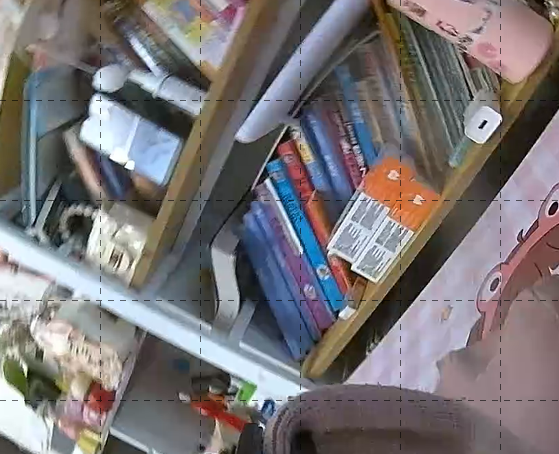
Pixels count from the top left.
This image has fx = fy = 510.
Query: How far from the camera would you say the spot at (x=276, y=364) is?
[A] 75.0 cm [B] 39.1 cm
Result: A
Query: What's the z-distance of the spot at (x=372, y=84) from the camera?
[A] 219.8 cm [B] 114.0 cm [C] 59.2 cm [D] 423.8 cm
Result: C
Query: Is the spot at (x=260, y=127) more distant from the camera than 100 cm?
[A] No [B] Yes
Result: A
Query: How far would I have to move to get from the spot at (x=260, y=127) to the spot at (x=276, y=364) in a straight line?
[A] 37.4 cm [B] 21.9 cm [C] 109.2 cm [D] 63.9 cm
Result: A
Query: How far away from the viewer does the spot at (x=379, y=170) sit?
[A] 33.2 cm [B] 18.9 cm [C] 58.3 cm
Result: C
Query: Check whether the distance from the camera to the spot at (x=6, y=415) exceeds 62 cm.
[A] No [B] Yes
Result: B
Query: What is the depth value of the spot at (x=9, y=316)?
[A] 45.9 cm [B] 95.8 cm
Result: B
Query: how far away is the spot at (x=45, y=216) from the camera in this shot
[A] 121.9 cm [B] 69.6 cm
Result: B
